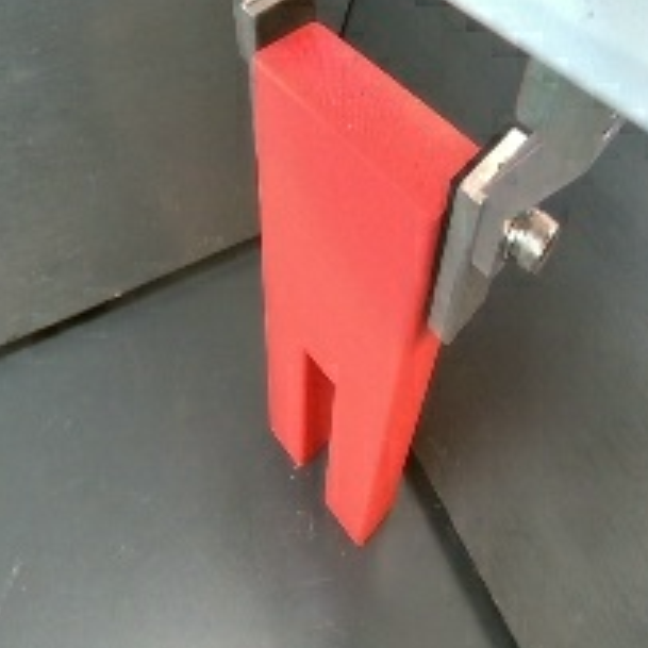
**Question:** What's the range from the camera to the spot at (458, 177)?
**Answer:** 11.2 cm, roughly.

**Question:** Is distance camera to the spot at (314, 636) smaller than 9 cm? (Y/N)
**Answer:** N

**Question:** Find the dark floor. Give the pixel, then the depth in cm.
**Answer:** (90, 544), 21.9 cm

